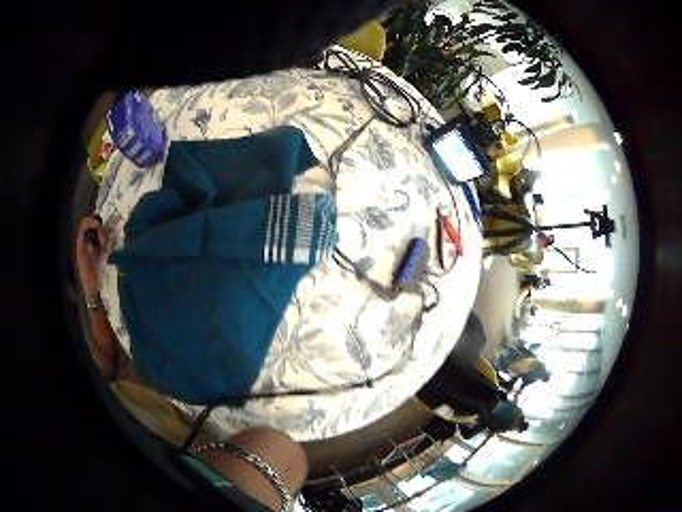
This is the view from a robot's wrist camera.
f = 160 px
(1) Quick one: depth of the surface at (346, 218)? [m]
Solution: ~0.217 m
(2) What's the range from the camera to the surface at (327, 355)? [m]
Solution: ~0.196 m
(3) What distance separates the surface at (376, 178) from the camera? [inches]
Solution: ~9.5 in
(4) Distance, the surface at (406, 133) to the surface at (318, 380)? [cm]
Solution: ~47.7 cm
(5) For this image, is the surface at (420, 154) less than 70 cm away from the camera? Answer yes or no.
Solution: yes
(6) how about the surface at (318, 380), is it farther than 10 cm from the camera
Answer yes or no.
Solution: yes
